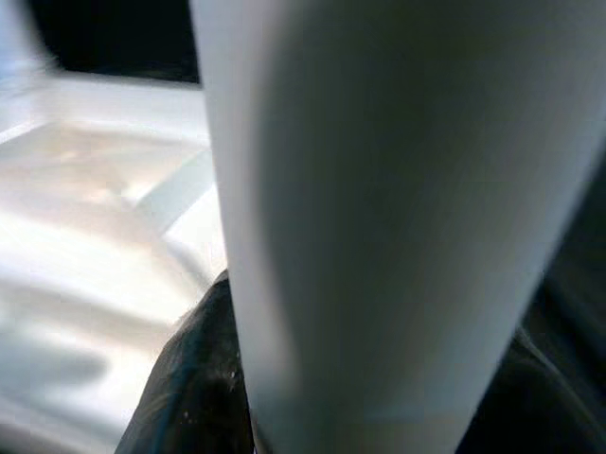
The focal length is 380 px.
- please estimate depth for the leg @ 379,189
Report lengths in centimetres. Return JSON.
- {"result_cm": 5.8}
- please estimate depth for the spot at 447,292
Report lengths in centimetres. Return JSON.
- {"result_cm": 6.4}
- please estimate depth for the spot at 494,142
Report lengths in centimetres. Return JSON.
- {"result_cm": 5.6}
